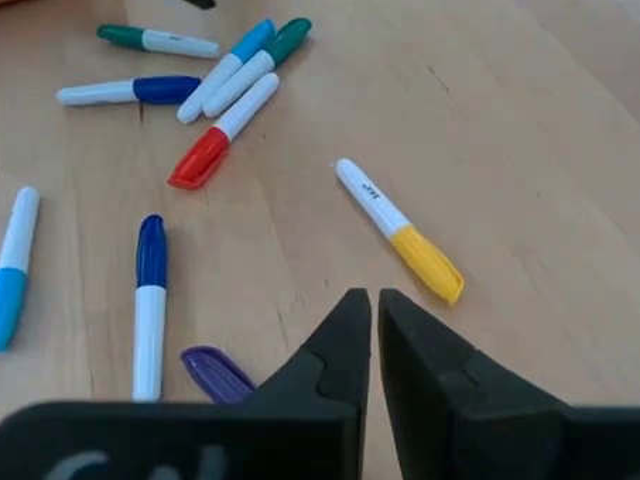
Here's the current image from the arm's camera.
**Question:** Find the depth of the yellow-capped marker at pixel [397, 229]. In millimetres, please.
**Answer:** 199

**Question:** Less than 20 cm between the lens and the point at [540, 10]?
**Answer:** no

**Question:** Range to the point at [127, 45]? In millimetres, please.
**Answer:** 300

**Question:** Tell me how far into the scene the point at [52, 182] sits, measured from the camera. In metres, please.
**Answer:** 0.253

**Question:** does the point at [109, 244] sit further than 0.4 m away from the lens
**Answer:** no

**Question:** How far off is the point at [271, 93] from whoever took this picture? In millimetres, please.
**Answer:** 263

